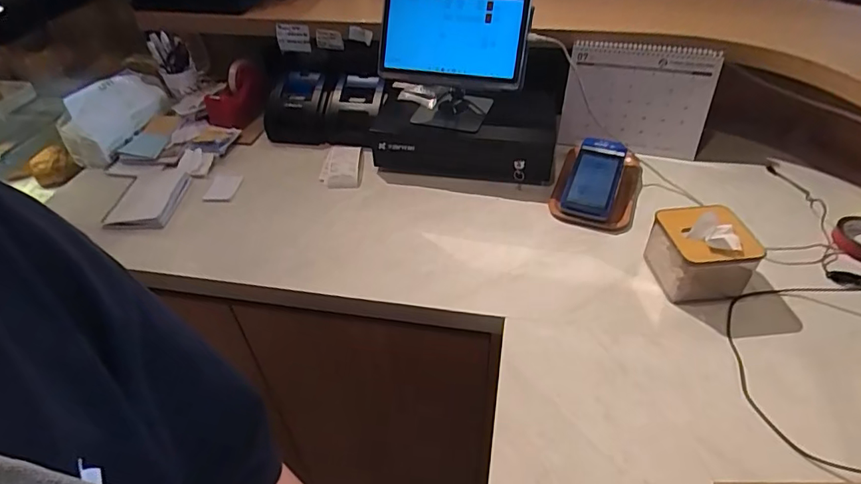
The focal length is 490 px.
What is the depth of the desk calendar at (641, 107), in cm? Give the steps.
Opposite edges: (565, 85), (711, 104)
Real size ≈ 28.1 cm
Apparent size = √((711 - 565)² + (104 - 85)²) = 147 px
Depth = focal length × real size / apparent size = 490 × 28.1 / 147 = 93.7 cm
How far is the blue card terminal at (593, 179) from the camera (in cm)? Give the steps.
Opposite edges: (605, 139), (581, 218)
Real size ≈ 14.6 cm
Apparent size = √((605 - 581)² + (218 - 139)²) = 83 px
Depth = focal length × real size / apparent size = 490 × 14.6 / 83 = 86.2 cm
